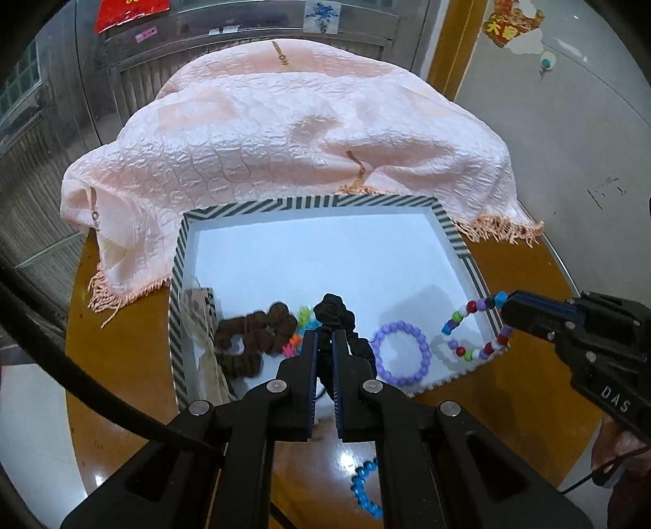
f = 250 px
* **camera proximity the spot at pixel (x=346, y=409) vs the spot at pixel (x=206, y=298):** The spot at pixel (x=346, y=409).
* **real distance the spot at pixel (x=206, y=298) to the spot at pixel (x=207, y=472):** 0.180 m.
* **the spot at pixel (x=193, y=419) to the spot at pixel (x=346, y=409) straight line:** 0.049 m.
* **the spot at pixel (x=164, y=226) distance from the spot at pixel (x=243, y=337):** 0.182 m.
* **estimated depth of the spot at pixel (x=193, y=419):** 0.059 m.
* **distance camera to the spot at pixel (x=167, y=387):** 0.188 m.
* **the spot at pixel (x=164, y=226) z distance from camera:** 0.266 m.
